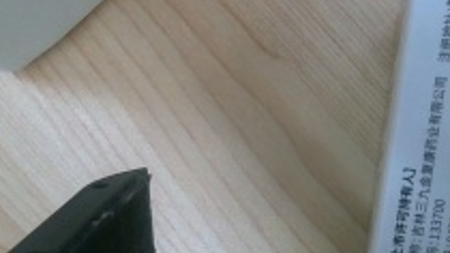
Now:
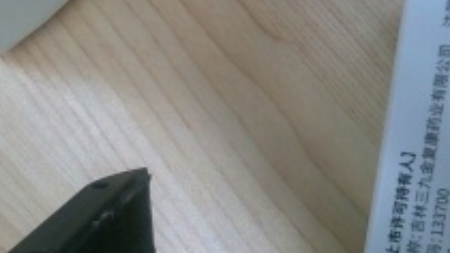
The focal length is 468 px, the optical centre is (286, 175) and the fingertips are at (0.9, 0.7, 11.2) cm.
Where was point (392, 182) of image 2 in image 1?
[396, 193]
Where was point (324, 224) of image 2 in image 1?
[321, 229]
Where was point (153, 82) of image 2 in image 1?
[159, 97]
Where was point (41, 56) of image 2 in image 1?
[53, 73]
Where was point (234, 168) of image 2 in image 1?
[236, 177]
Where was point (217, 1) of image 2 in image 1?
[219, 21]
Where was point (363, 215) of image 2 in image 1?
[359, 221]
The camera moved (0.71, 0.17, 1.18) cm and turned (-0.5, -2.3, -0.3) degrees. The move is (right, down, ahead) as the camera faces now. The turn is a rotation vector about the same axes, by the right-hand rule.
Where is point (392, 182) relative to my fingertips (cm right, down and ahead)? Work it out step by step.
Same point in image 1: (396, 193)
Lens distortion: small
Corrected for the turn = (396, 193) rotated by (0.5, 2.3, 0.3) degrees = (416, 190)
Parallax in x = 416 - 392 = 24 px
Pixels from centre = 416 - 286 = 130 px
Depth = (focal length × move right - pixels from centre × move ahead) / parallax = (468 × 0.71 - 130 × 1.18) / 24 = (332.28 - 153.4) / 24 = 178.88 / 24 = 7.5 cm
Right of the camera = (x - centre x) × depth / focal length = (392 - 286) × 7.5 / 468 = 1.7 cm
Down from the camera = (y - centre y) × depth / focal length = (182 - 175) × 7.5 / 468 = 0.1 cm
From the fingertips = (right, down, depth) - fingertips = (1.7, 0.1, 7.5) - (0.9, 0.7, 11.2) = (0.8, -0.6, -3.7) cm
If I closed now, would that point be between the fingertips? maybe
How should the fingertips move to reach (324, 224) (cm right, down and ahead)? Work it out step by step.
Same point in image 1: (321, 229)
Lens distortion: small
Corrected for the turn = (321, 229) rotated by (0.5, 2.3, 0.3) degrees = (340, 225)
Parallax in x = 340 - 324 = 16 px
Pixels from centre = 340 - 286 = 54 px
Depth = (focal length × move right - pixels from centre × move ahead) / parallax = (468 × 0.71 - 54 × 1.18) / 16 = (332.28 - 63.72) / 16 = 268.56 / 16 = 16.8 cm
Right of the camera = (x - centre x) × depth / focal length = (324 - 286) × 16.8 / 468 = 1.4 cm
Down from the camera = (y - centre y) × depth / focal length = (224 - 175) × 16.8 / 468 = 1.8 cm
From the fingertips = (right, down, depth) - fingertips = (1.4, 1.8, 16.8) - (0.9, 0.7, 11.2) = (0.5, 1.1, 5.6) cm
If I closed now, would that point be between the fingertips? no
